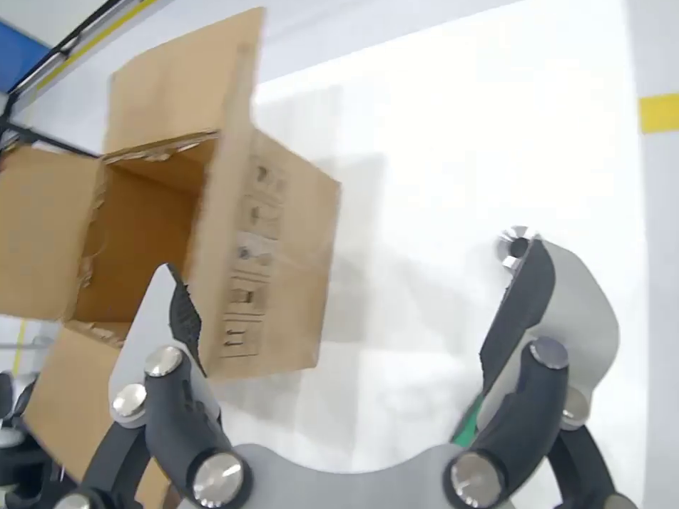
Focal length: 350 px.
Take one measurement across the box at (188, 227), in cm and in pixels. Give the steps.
Physical size: about 44.3 cm
Opposite edges: (3, 313), (317, 168)
Size in pixels = sqrt((317 - 3)^2 + (313 - 168)^2) = 346 px
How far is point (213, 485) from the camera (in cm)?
5.6
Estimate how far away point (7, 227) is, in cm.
43.3
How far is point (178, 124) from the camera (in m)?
0.375
